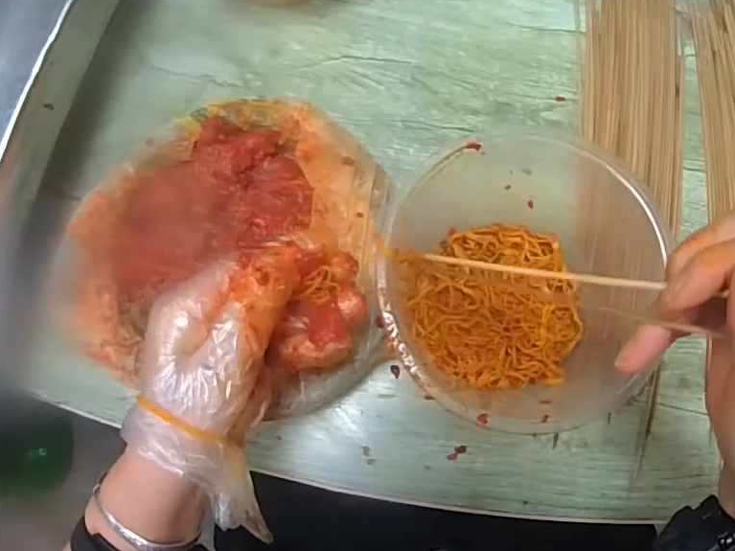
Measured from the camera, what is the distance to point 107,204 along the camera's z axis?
381mm

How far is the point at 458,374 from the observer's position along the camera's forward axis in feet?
1.24

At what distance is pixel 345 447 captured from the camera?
16.03 inches

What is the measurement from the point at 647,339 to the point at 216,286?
18.8 centimetres

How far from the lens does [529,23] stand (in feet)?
1.60

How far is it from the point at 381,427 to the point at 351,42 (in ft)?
1.05

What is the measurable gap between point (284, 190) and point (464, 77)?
0.19 meters

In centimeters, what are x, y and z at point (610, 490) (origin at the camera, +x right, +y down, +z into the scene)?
(17.7, 16.8, 39.4)

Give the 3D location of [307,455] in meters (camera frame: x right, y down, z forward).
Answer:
(-0.042, 0.129, 0.405)

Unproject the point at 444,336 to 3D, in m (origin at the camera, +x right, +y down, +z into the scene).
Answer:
(0.050, 0.040, 0.384)

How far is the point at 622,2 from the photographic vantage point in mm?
483

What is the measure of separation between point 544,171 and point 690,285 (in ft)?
0.94

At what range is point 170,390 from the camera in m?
0.25

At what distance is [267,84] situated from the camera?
0.47m

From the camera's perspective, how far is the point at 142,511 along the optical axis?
0.26 m

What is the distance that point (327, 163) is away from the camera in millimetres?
386
